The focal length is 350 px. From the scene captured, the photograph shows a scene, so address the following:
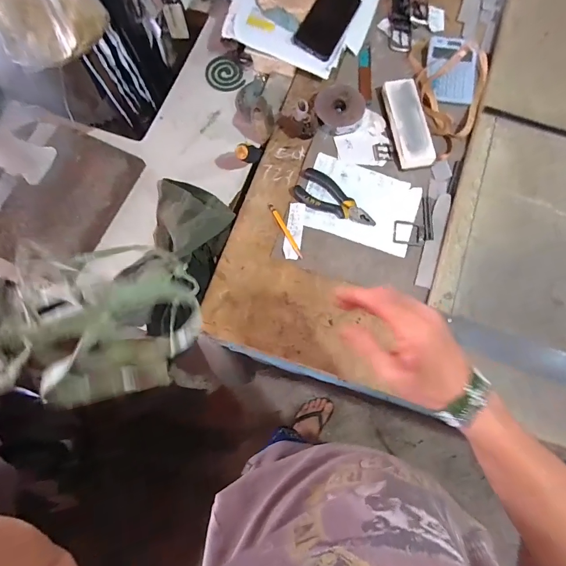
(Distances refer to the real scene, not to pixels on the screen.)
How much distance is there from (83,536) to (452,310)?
1.303 metres

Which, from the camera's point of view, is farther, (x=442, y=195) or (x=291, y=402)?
(x=291, y=402)

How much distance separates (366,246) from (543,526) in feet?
1.471

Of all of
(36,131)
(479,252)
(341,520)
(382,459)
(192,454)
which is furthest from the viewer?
(192,454)

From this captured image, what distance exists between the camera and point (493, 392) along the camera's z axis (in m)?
0.295

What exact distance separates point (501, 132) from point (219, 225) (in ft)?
1.850

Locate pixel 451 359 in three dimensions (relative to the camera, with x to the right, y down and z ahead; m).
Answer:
(0.143, 0.065, 0.284)

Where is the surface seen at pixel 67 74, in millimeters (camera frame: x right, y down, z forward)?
(-656, -637, 1148)

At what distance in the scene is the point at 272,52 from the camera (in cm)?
72.0

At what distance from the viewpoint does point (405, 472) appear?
35.4cm

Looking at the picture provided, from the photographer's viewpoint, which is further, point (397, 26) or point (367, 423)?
point (367, 423)

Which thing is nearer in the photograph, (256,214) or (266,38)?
(256,214)

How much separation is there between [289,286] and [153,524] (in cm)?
120.8

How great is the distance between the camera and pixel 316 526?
27.6 cm

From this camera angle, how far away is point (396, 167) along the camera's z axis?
667 millimetres

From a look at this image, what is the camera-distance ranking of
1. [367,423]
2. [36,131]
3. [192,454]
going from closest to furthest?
[36,131] → [367,423] → [192,454]

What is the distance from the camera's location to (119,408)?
4.307ft

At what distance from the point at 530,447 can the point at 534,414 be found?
0.337 meters

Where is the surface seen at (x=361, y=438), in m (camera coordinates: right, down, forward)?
(0.287, 0.567, 1.230)

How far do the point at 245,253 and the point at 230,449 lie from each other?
3.871 feet

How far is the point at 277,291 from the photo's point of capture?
1.989ft

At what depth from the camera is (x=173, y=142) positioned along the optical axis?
0.741m

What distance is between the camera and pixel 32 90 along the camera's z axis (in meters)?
1.125
